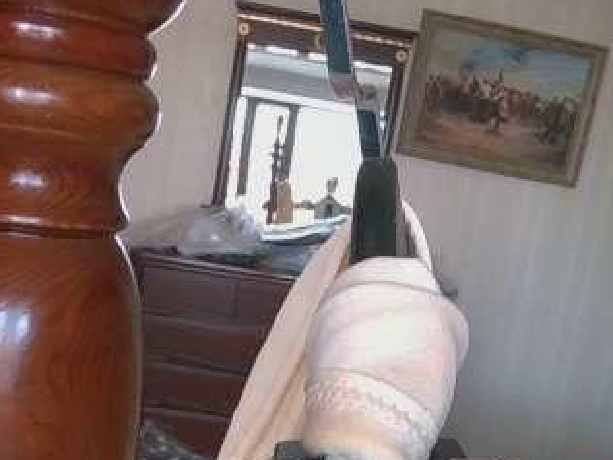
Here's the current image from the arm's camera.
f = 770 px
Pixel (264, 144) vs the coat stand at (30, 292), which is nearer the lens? Measured from the camera, the closer of pixel (264, 144) and the coat stand at (30, 292) is the coat stand at (30, 292).
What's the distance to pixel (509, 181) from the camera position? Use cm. The distance between the lens and pixel (509, 181) is 333.8cm.
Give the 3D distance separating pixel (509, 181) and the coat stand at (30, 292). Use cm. Measured in 3D, the distance from pixel (509, 181) to the coat stand at (30, 292) is 324.9cm.
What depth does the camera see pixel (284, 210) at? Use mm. From the viewpoint of this photo, pixel (284, 210) is 3267mm away.
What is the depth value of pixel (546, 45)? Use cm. Relative to the camera, pixel (546, 45) sits at a depth of 328.5cm.
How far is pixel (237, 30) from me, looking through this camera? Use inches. From the lens, pixel (237, 30) is about 125.6in away.
